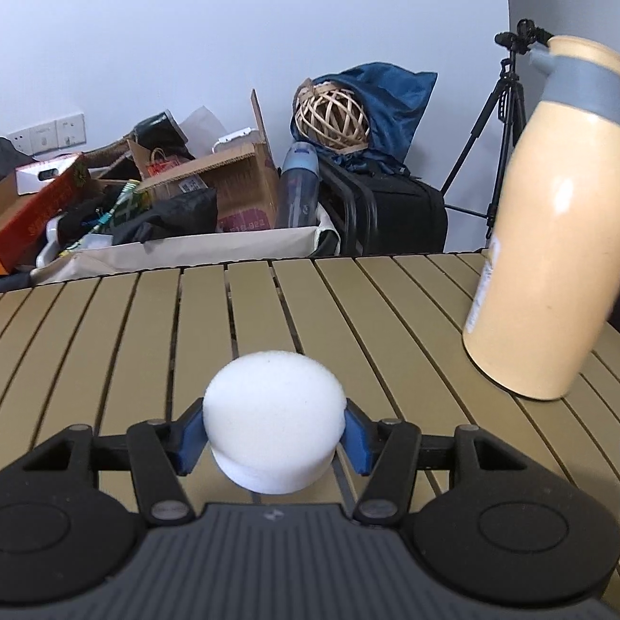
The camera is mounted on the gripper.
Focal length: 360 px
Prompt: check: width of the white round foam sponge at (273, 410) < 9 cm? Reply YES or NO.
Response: YES

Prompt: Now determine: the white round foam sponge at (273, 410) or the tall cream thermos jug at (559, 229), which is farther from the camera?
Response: tall cream thermos jug

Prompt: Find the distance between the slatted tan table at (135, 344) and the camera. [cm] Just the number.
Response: 34.0

